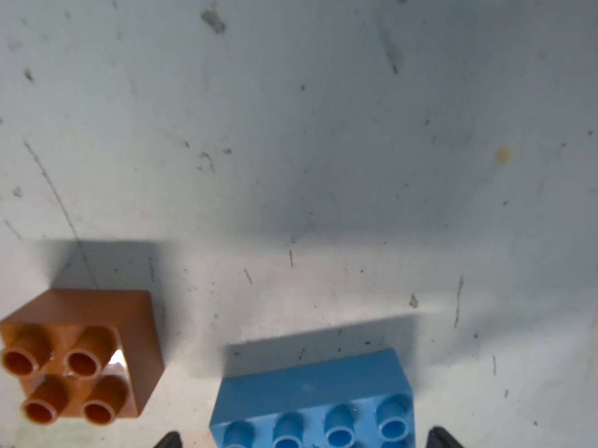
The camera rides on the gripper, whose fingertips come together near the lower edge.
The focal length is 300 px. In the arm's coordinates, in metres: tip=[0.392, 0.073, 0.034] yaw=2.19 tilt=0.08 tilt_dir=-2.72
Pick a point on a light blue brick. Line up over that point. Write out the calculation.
Light blue brick: at (313, 434)
Going straight down, the gripper lands at: (300, 441)
Gap right in the image ~ 0.004 m
Gap up in the image ~ -0.001 m
Image right, in the arm's axes = (cos(yaw), sin(yaw)) = (cos(2.19), sin(2.19)) = (-0.580, 0.814)
Image up, in the arm's axes = (-sin(yaw), cos(yaw)) = (-0.814, -0.580)
Move = gap right * image right + gap up * image up = 0.004 * (-0.580, 0.814) + (-0.001) * (-0.814, -0.580) = (-0.002, 0.004) m
New position = tip + move = (0.392, 0.073) + (-0.002, 0.004) = (0.390, 0.077) m
Distance to move = sqrt((-0.002)**2 + 0.004**2) = 0.004 m
Lined up before the move (within 0.02 m)? 0.004 < 0.02, so yes
